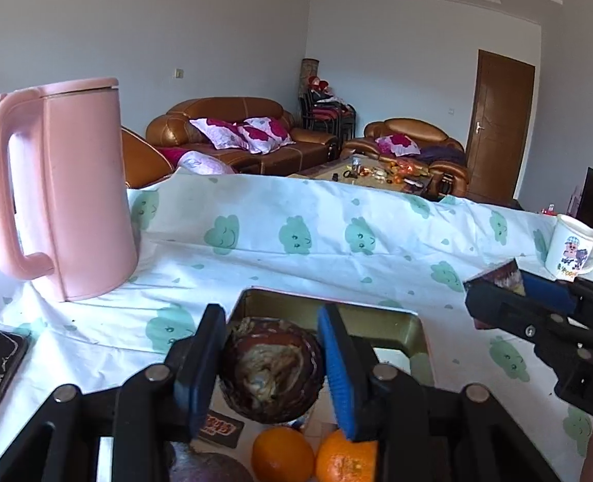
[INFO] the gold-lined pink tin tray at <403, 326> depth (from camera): 0.249 m
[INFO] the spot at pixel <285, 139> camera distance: 3.173 m
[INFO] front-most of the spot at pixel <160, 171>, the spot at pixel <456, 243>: the spot at pixel <456, 243>
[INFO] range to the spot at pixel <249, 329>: 0.105 m
